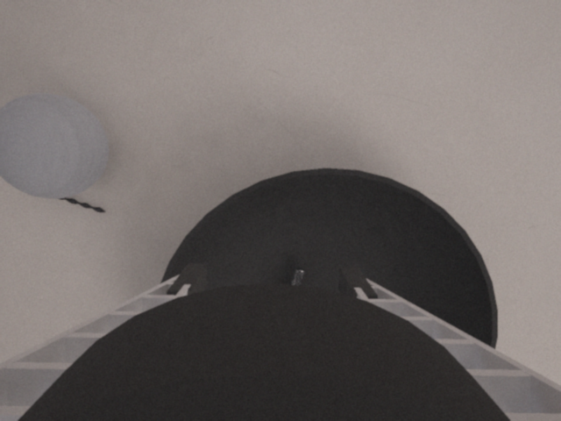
How far apart are point 550,59 and point 415,251 in real space, point to point in m? Reply in plain English.
Just about 0.140m.
How far apart are point 268,14 and point 320,65 in real space, point to point in m? Reply in plain English.
Just about 0.042m.
How far apart are point 134,231 and point 363,107 in real space, point to point in m? Reply in plain English.
Just about 0.166m.
Estimate how far from the lens point 268,14 is. I need it in m. Reply in plain English.
Around 0.219m.
From this vantage point, how far off is point 320,65 in m? Reply in plain English.
Roughly 0.225m.
What is the depth value of point 415,251 in m? Reply in plain English.
Approximately 0.228m.
Distance of point 148,275 from camera < 0.1m?
nope
